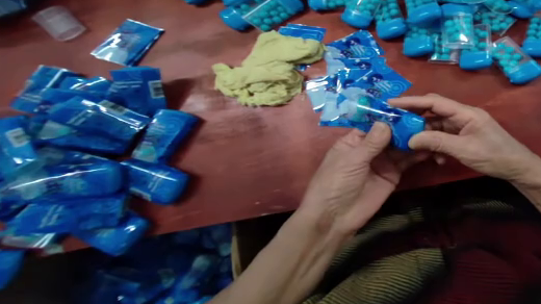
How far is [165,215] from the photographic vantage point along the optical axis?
0.443m

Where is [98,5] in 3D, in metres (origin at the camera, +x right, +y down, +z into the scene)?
(-0.222, -0.261, 0.513)

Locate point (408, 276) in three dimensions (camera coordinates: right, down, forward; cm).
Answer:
(10.7, 13.0, 28.1)

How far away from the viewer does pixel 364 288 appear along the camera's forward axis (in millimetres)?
284

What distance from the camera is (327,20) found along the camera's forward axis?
1.233 ft

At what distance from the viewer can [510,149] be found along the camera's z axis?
0.698 ft

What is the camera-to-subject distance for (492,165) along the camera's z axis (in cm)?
21.7

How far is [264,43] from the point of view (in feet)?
1.278

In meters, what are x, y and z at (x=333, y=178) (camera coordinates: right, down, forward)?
(0.044, 0.027, 0.257)

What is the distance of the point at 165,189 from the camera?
0.417 metres

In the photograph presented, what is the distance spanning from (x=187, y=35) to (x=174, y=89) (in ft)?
0.307

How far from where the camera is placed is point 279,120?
0.393 metres

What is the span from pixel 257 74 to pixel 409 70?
0.169 meters

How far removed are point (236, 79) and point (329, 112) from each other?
0.118 meters

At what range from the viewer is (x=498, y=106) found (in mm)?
291
